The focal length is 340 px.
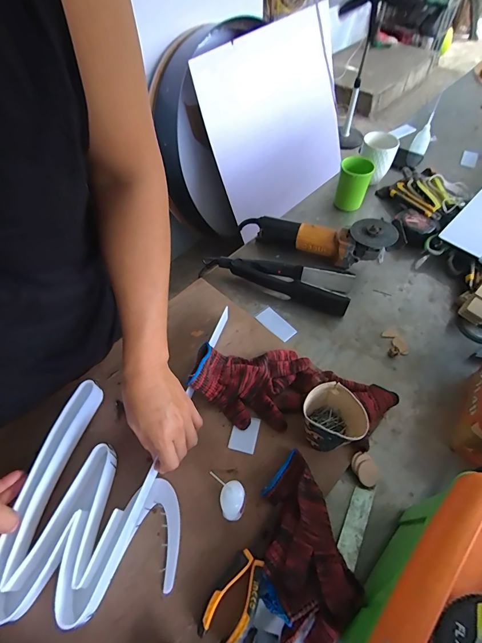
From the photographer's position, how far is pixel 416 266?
746 millimetres

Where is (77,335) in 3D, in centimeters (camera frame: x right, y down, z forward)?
(-21.6, 1.9, 44.8)

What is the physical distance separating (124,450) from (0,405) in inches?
7.38

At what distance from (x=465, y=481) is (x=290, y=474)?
0.684 ft

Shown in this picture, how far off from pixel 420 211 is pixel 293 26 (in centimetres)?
126.6

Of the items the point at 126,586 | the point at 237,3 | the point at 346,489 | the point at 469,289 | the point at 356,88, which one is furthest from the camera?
the point at 356,88

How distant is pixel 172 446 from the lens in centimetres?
42.7

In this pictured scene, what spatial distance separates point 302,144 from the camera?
1.691 meters

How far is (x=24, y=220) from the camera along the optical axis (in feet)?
0.868

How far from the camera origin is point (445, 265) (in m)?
0.712

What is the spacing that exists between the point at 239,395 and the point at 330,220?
51.6cm

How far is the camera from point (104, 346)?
1.776 feet

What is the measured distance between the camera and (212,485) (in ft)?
1.549

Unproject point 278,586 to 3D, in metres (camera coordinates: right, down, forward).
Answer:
(0.043, 0.302, 0.385)

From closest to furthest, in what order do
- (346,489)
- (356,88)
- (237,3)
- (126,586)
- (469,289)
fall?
1. (126,586)
2. (346,489)
3. (469,289)
4. (237,3)
5. (356,88)

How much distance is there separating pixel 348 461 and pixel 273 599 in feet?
0.644

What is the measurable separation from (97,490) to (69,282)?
0.278m

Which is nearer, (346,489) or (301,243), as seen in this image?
(346,489)

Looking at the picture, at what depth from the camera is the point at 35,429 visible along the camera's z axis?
1.720 ft

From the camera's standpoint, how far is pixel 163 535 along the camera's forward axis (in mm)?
439

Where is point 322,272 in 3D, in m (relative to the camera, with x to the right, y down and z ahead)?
(0.159, -0.095, 0.654)

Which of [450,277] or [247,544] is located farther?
[450,277]
